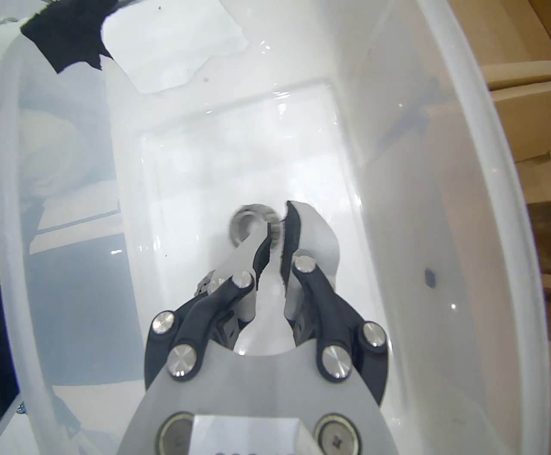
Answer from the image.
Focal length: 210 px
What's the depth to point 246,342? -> 16 cm
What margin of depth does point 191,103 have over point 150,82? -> 4 cm
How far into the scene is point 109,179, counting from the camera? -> 46 cm
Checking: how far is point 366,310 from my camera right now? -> 15 cm
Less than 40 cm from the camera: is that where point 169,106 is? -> Yes
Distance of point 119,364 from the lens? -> 38 cm
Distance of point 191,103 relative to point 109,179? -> 41 cm
